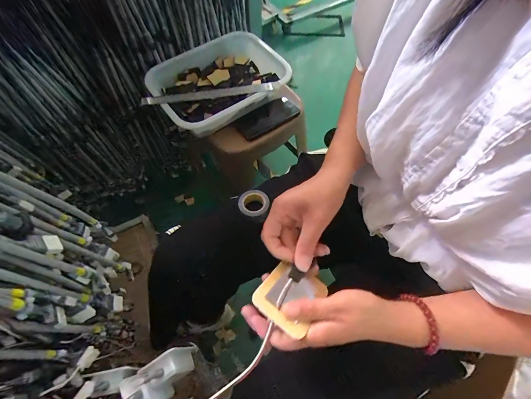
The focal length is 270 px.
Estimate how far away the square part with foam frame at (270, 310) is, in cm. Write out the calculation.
Endpoints: (257, 287), (309, 329)
Real size ≈ 7.1 cm
Apparent size = √((309 - 257)² + (329 - 287)²) = 67 px
Distance = focal length × real size / apparent size = 270 × 7.1 / 67 = 28.6 cm
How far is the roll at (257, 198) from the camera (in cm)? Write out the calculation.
Endpoints: (237, 203), (270, 203)
Real size ≈ 5.1 cm
Apparent size = 270 - 237 = 33 px
Distance = focal length × real size / apparent size = 270 × 5.1 / 33 = 41.7 cm
